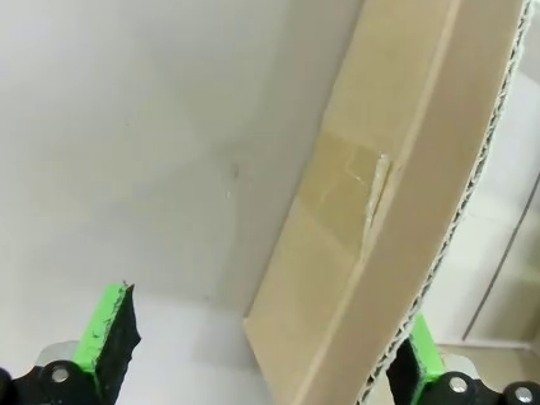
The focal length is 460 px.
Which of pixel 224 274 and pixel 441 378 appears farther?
pixel 224 274

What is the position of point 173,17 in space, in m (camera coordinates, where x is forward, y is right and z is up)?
(0.246, -0.054, 0.107)

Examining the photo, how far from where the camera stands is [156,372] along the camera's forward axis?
0.32m

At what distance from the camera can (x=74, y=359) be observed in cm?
10.1

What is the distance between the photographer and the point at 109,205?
0.890 ft

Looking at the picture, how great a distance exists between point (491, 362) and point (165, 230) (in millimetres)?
323

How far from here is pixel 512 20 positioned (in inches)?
4.27

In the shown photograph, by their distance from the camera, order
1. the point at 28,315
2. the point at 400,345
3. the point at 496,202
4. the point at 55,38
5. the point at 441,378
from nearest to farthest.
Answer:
the point at 441,378 < the point at 400,345 < the point at 55,38 < the point at 28,315 < the point at 496,202

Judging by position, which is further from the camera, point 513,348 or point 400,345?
point 513,348

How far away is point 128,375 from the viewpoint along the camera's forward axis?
0.32m

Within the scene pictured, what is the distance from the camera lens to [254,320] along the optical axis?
1.023 feet

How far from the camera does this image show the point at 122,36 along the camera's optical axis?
24.2 centimetres

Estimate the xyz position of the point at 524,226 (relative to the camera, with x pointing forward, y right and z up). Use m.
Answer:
(0.375, 0.230, -0.023)

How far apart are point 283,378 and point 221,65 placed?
0.19 meters

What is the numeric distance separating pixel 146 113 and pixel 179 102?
2.1cm

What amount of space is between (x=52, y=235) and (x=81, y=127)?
0.07 meters

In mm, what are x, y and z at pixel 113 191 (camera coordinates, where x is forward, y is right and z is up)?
(269, -95, 7)

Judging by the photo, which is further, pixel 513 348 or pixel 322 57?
pixel 513 348

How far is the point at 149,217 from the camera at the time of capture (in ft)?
0.92

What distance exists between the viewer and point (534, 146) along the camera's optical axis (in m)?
0.35

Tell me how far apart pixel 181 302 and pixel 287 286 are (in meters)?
0.08

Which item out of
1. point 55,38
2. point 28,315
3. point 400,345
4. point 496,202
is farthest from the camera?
point 496,202

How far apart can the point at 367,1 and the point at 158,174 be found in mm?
171
